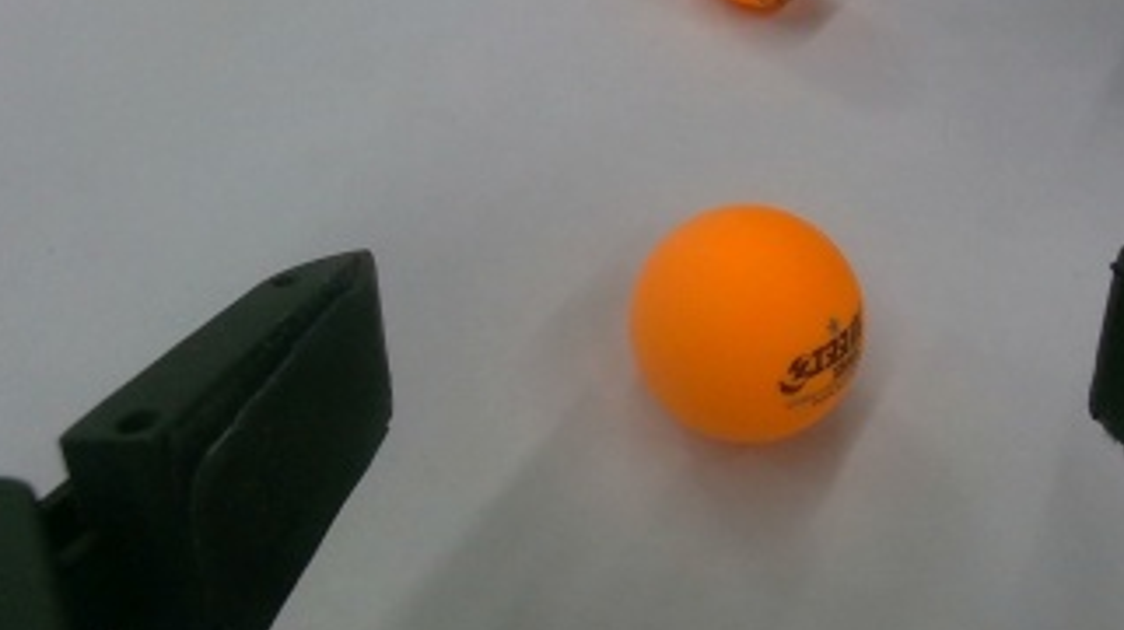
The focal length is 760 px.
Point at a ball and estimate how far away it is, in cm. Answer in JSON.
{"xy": [744, 320], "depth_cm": 11.2}
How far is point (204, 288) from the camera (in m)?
0.148
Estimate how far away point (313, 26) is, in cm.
20.5
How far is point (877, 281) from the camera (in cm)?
16.4
